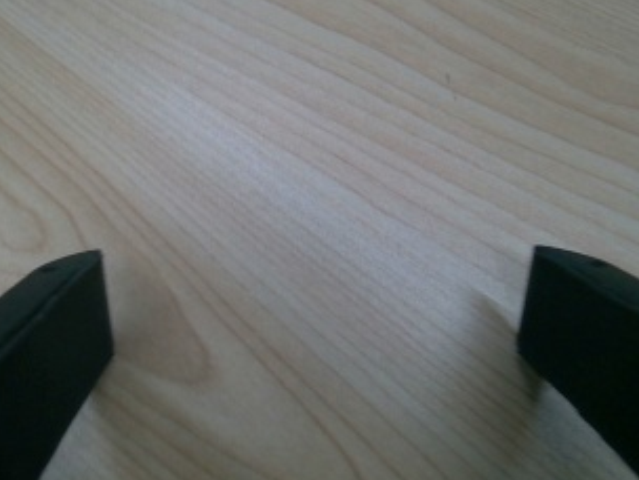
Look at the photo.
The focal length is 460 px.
how far away is the point at (x=473, y=329) from the camera in this shot
a: 1.5 inches
b: 4.1 inches
c: 2.5 inches
b
Which is the closer of the two, the point at (x=440, y=121) or the point at (x=95, y=285)?
a: the point at (x=440, y=121)
b: the point at (x=95, y=285)
b
Let me check the distance from the point at (x=473, y=329) to the point at (x=99, y=116).
a: 2.8 inches
b: 6.4 inches
c: 1.9 inches
d: 4.3 inches
d
What depth would a depth sensor at the camera report for the point at (x=299, y=102)?
a: 5.0 inches
b: 2.4 inches
a
